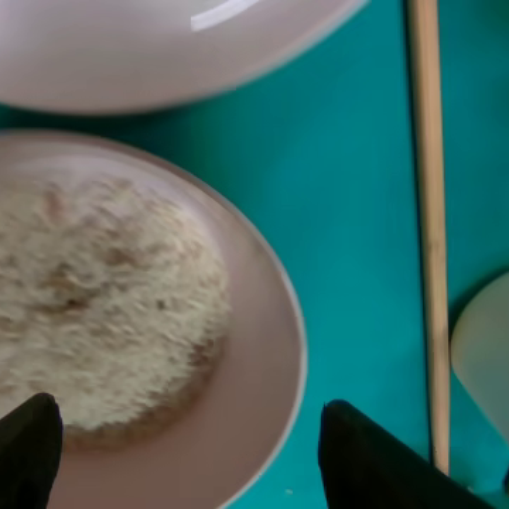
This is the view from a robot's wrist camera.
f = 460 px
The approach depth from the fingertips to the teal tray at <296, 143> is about 6.8 centimetres.
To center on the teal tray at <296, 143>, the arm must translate right.
